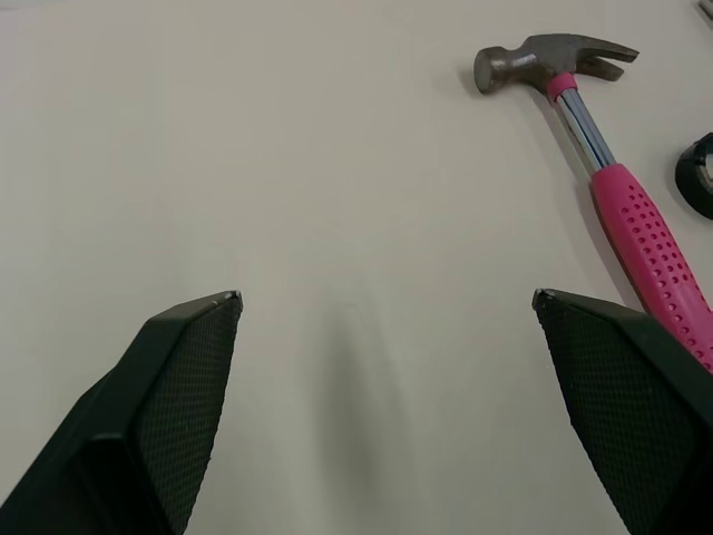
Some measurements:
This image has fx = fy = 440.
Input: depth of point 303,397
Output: About 170 mm
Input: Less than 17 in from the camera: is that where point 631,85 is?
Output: Yep
